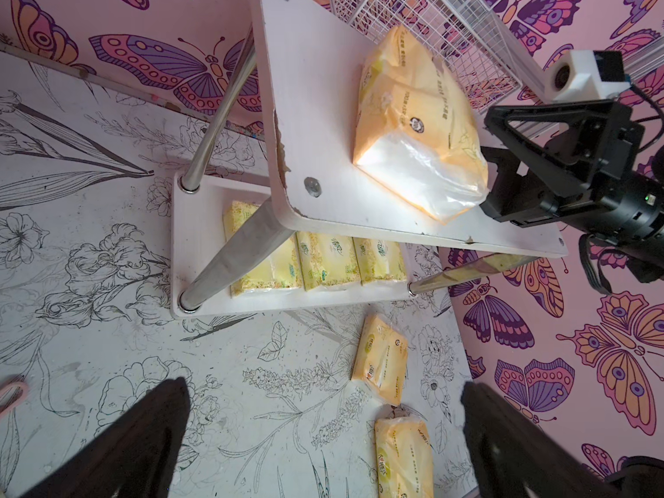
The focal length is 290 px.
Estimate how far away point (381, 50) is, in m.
0.204
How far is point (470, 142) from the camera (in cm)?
20.9
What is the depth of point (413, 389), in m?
0.622
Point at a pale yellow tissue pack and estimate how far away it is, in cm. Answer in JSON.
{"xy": [416, 143], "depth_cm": 18.1}
